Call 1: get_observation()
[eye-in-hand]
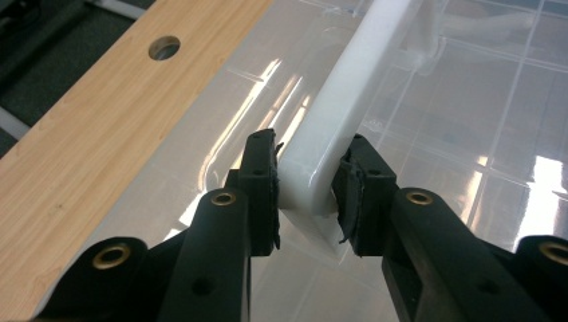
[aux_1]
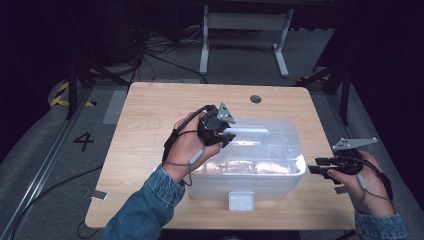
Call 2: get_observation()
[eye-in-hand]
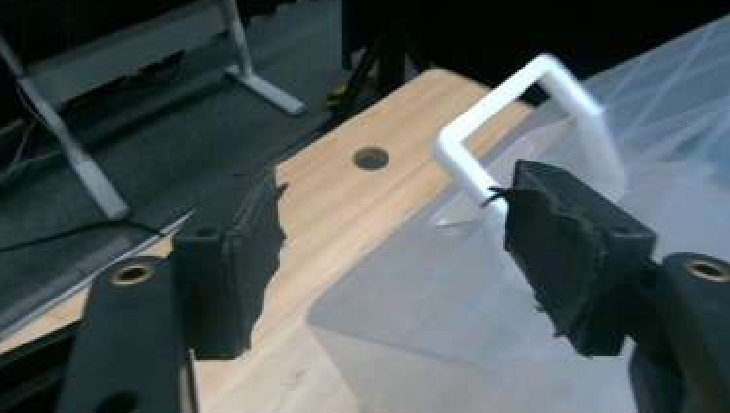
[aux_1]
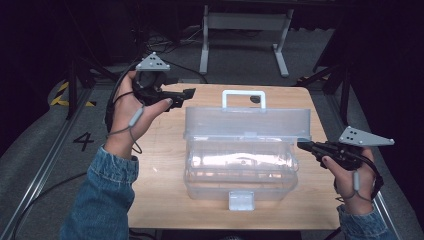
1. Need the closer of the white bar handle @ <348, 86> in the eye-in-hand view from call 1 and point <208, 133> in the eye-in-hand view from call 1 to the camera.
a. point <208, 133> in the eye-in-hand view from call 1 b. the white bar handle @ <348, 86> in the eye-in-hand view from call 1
b
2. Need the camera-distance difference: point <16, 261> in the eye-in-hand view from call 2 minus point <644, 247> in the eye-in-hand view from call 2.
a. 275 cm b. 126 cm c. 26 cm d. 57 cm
b
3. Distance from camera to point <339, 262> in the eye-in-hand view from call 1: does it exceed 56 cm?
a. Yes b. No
b
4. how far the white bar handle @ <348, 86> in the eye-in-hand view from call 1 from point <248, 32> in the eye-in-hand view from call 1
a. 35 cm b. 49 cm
a
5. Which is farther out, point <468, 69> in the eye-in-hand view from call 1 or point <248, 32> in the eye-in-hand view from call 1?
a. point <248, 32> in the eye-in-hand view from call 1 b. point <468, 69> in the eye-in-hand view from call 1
a
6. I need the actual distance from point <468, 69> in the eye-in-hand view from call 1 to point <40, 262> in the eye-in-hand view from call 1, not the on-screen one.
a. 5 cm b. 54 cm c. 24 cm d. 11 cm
b
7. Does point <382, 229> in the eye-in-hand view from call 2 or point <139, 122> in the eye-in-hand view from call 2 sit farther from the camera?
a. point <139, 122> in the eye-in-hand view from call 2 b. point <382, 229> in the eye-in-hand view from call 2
a
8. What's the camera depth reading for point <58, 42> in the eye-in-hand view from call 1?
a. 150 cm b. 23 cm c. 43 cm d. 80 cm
a
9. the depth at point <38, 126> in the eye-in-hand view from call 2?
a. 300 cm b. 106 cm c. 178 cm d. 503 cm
c
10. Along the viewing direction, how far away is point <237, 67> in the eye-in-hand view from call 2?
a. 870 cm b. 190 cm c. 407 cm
b
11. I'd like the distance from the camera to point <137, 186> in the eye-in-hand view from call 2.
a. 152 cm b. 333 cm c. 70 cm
a
